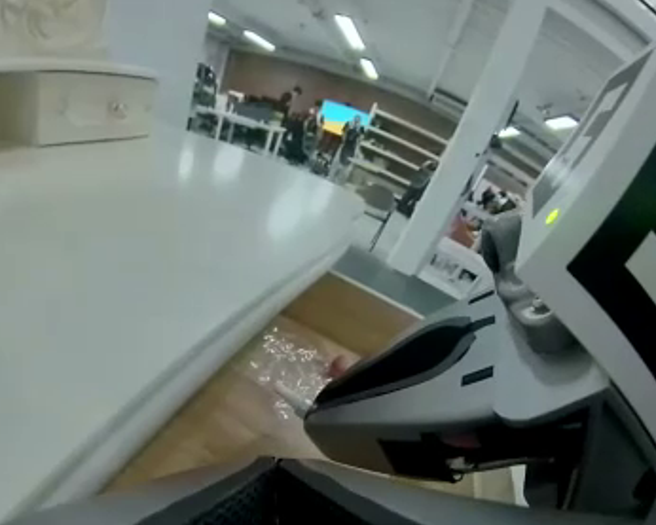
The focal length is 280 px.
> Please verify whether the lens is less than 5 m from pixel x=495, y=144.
Yes.
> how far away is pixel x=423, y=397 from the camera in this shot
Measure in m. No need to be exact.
0.09 m.
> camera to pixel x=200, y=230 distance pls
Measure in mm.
163 mm.
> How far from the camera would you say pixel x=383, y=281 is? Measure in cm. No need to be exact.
232 cm.
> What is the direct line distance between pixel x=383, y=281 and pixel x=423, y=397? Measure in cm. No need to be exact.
227 cm.
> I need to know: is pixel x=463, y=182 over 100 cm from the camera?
Yes.
